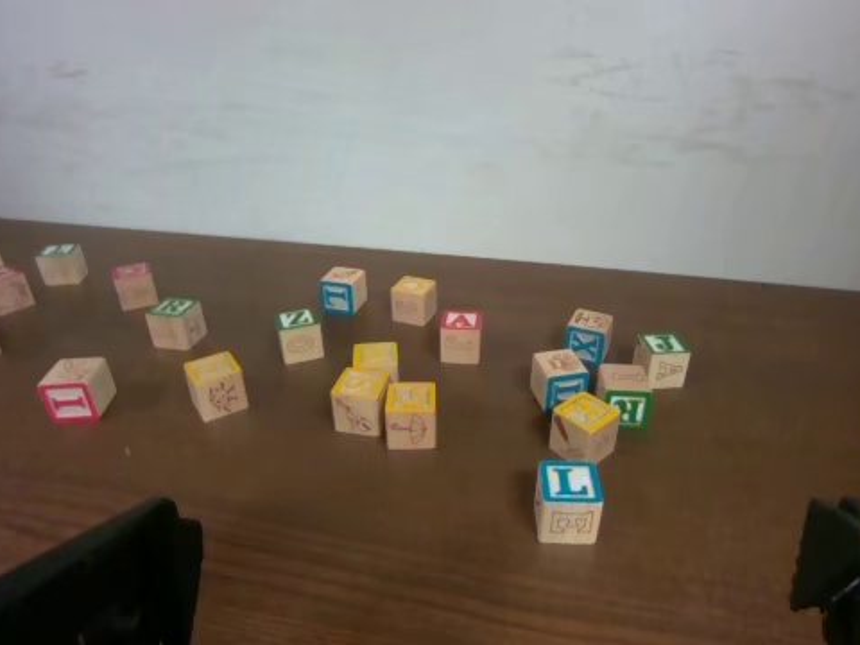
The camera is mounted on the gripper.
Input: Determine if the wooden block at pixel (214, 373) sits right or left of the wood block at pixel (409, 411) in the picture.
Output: left
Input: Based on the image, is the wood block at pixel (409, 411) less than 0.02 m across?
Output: no
